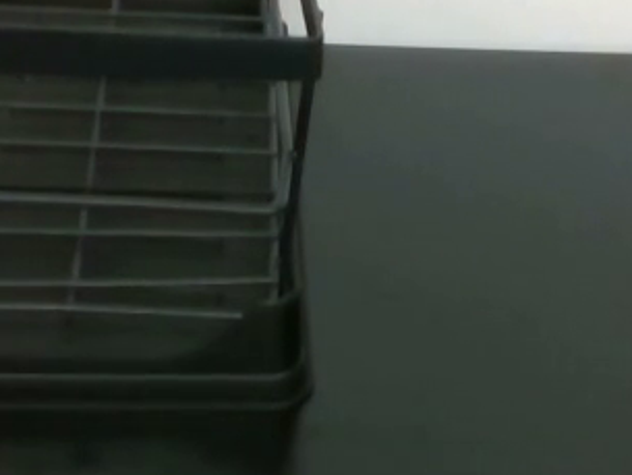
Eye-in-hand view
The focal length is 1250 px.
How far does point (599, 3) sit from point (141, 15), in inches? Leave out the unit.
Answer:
10.4
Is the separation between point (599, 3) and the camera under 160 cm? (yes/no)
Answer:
Yes
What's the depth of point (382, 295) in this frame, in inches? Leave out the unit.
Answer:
19.3
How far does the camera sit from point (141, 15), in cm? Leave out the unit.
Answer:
63.1
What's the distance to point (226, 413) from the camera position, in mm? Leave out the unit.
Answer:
426
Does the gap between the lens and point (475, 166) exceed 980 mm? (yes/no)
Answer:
No
